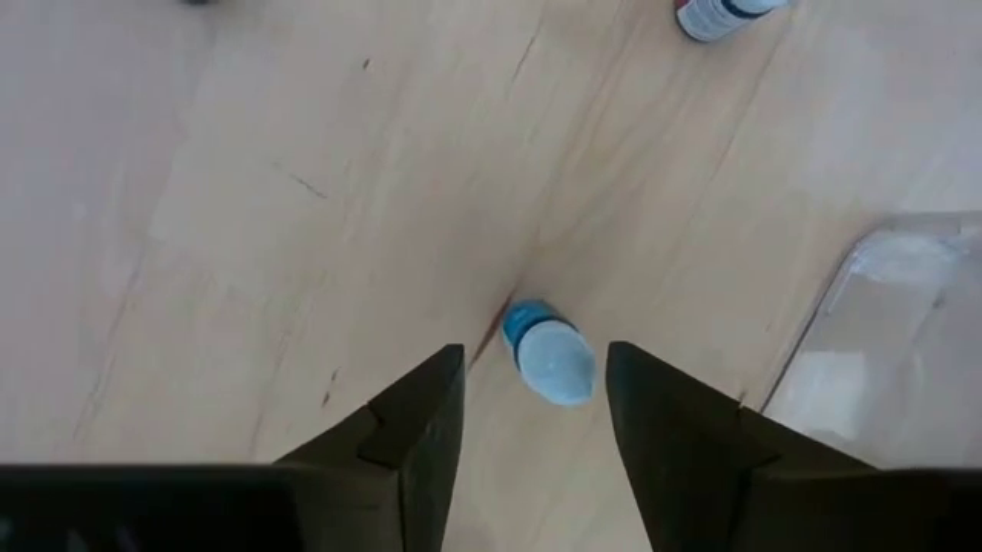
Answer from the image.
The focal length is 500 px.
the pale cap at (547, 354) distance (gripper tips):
0.4 cm
